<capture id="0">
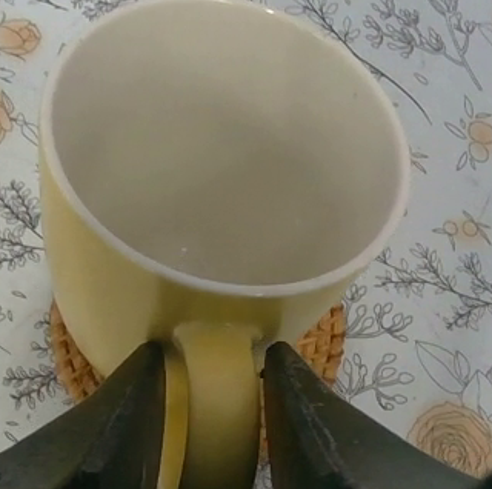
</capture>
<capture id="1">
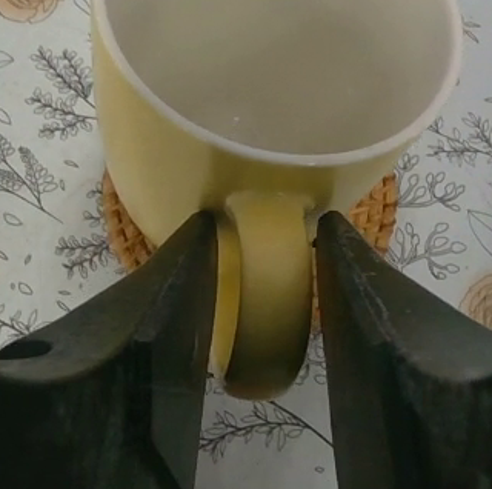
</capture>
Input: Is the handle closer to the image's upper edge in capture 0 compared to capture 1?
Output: no
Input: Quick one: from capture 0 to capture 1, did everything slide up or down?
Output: up
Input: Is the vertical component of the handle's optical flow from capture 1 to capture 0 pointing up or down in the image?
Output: down
